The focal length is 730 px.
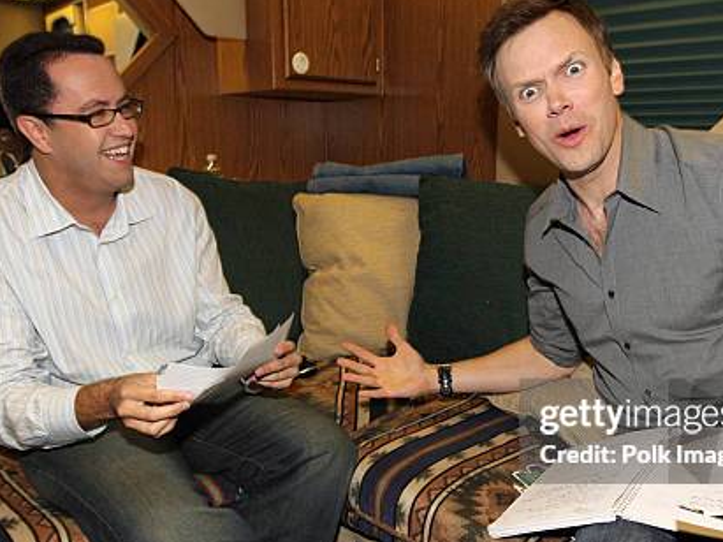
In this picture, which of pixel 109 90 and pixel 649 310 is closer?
pixel 649 310

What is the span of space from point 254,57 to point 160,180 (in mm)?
946

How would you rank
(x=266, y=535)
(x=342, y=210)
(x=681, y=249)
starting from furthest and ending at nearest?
(x=342, y=210) > (x=266, y=535) > (x=681, y=249)

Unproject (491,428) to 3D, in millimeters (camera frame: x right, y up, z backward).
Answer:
(286, -346, -1565)

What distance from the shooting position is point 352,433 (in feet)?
5.35

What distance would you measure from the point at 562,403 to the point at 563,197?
1.40ft

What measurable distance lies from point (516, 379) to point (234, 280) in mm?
862

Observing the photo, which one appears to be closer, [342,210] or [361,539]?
[361,539]

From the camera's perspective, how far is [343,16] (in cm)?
255

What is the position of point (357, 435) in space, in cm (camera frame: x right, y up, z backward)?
(-1, -36, -160)

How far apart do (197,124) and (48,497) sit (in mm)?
1524

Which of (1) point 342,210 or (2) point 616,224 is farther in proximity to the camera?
(1) point 342,210

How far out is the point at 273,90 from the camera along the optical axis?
251cm

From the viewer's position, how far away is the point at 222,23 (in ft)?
8.19

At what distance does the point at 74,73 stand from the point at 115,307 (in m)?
0.47

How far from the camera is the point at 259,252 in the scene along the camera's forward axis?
2.08 metres

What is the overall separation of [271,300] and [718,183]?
4.13 feet

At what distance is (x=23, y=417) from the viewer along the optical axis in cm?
133

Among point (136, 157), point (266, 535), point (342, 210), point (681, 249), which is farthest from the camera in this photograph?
point (136, 157)

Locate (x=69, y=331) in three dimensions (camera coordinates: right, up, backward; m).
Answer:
(-0.58, -0.12, -1.49)

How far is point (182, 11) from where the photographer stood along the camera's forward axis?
2508mm

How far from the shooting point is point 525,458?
56.0 inches

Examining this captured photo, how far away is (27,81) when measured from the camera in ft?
4.95
